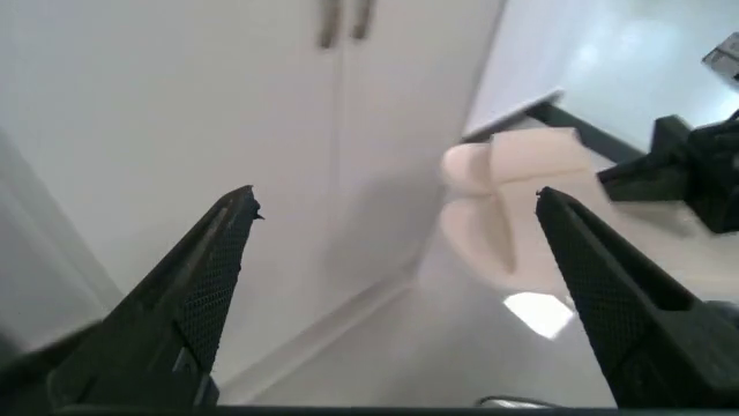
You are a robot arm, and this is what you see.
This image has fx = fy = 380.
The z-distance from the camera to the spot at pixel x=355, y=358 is 77.5 cm.
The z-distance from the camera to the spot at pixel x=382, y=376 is 76.6 cm.
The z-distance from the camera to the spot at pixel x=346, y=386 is 74.6 cm.
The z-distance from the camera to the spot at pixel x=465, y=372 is 78.0 cm.
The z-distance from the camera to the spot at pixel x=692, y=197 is 31.9 cm.
